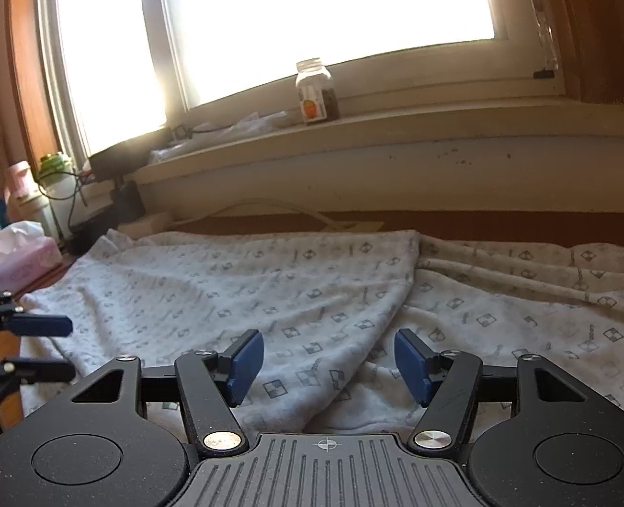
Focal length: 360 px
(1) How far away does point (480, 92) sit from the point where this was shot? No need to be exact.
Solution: 37 centimeters
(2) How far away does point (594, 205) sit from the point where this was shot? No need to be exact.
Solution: 28 centimeters
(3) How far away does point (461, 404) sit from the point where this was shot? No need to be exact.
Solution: 7 centimeters
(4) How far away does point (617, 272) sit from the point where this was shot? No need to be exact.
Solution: 18 centimeters
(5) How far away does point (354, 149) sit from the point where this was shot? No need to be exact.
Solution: 39 centimeters
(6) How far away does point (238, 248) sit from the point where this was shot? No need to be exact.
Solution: 37 centimeters
